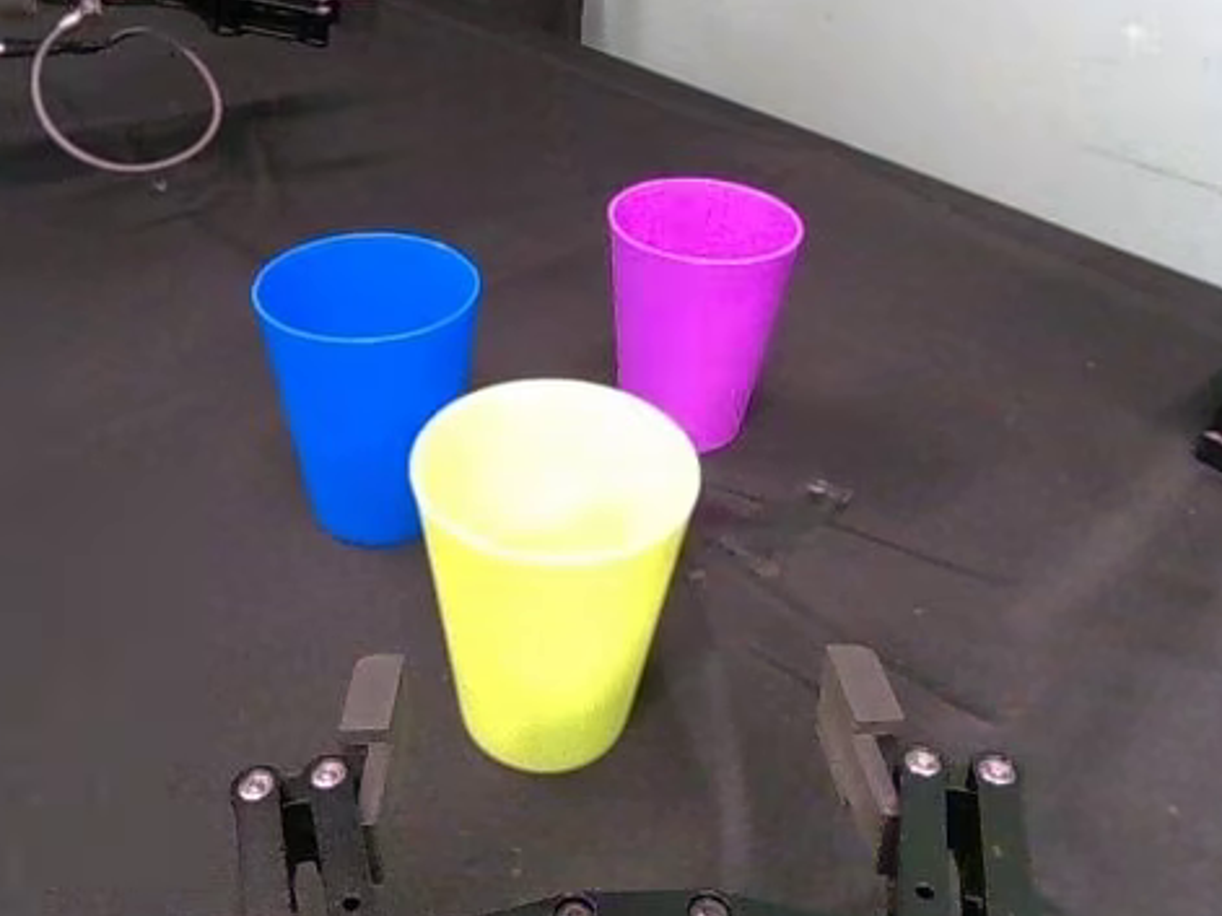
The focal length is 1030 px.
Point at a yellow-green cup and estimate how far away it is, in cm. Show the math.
Position in the image: (553, 483)
Edge pixels: (535, 380), (613, 743)
Size in pixels = sqrt((613 - 535)^2 + (743 - 380)^2) = 371 px
Actual size: about 9.2 cm
Depth = focal length * actual size / size in pixels = 1030 * 9.2 / 371 = 25.5 cm
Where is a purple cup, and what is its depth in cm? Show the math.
Position in the image: (691, 354)
Edge pixels: (612, 281), (772, 334)
Size in pixels = sqrt((772 - 612)^2 + (334 - 281)^2) = 169 px
Actual size: about 5.6 cm
Depth = focal length * actual size / size in pixels = 1030 * 5.6 / 169 = 34.1 cm
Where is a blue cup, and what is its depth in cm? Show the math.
Position in the image: (364, 315)
Edge pixels: (365, 234), (365, 543)
Size in pixels = 543 - 234 = 309 px
Actual size: about 9.5 cm
Depth = focal length * actual size / size in pixels = 1030 * 9.5 / 309 = 31.7 cm
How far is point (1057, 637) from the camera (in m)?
0.298
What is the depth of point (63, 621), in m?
0.288
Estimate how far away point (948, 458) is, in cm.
36.5
